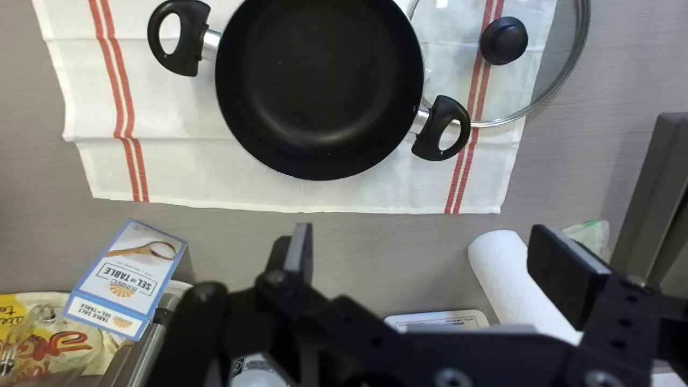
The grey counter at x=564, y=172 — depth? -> 650 mm, roughly.
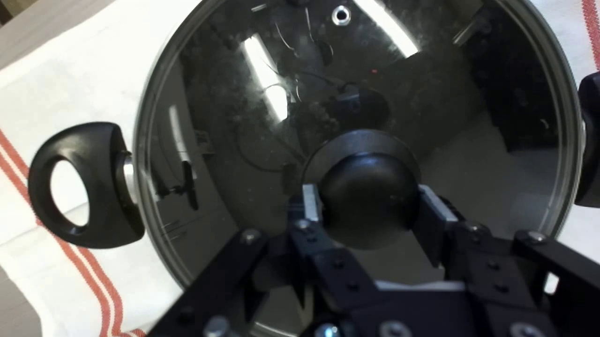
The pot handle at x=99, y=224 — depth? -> 212 mm, roughly.
